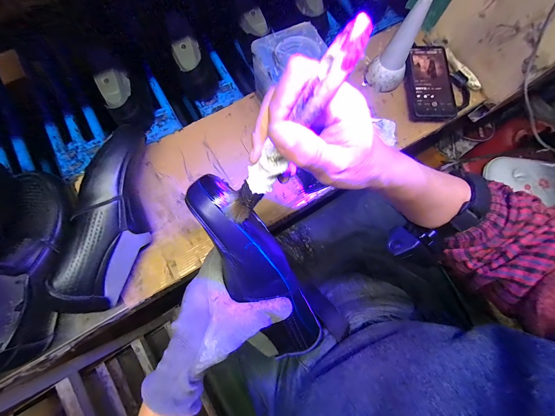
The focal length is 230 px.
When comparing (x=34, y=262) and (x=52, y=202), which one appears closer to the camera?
(x=34, y=262)

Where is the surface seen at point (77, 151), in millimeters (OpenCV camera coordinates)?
(-380, -109, 446)

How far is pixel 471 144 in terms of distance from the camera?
2.698ft

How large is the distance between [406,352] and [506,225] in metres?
0.157

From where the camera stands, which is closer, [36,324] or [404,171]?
[404,171]

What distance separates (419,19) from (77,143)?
0.619 m

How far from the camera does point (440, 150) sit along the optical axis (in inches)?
32.45

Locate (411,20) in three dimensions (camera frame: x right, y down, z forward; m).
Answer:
(0.198, -0.278, 0.347)

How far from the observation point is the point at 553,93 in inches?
29.89

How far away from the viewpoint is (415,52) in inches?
17.70

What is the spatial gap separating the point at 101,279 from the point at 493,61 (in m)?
0.728

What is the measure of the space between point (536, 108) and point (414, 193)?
111.3cm

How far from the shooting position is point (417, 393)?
0.187m

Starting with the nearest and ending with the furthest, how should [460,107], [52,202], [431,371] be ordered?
[431,371]
[52,202]
[460,107]

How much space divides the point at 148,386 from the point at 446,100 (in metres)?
0.597

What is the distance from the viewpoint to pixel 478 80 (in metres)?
0.443

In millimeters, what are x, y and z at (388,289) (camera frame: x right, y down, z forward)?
(207, 152, 435)

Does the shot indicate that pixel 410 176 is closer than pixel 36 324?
Yes

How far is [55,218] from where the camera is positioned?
353 millimetres

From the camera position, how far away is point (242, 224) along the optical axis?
20.2cm

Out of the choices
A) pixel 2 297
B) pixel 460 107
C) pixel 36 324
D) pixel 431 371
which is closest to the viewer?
pixel 431 371

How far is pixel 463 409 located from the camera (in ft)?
0.567

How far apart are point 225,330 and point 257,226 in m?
0.103
